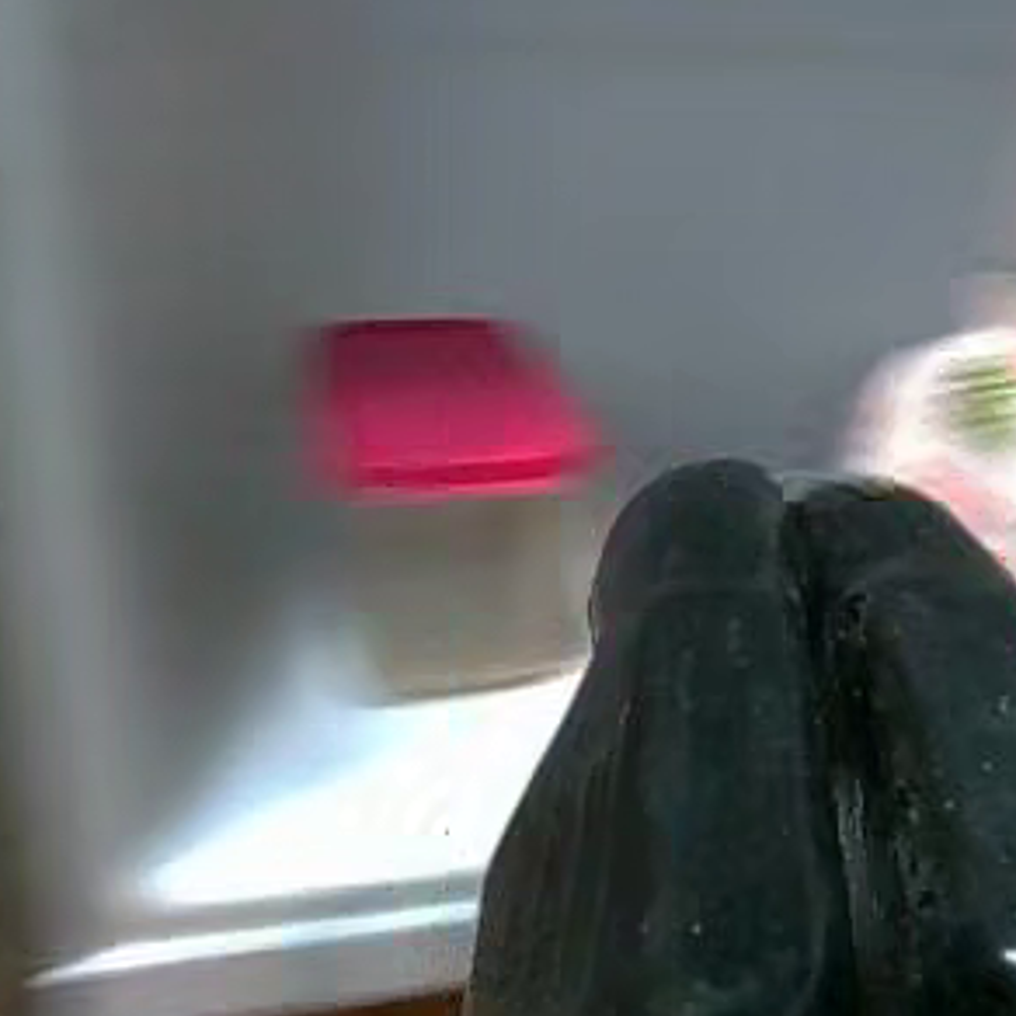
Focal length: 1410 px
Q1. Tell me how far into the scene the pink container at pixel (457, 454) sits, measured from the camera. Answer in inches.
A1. 12.7 inches

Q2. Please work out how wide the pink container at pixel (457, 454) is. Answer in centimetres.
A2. 5.4 centimetres

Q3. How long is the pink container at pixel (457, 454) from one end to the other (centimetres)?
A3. 10.0 centimetres

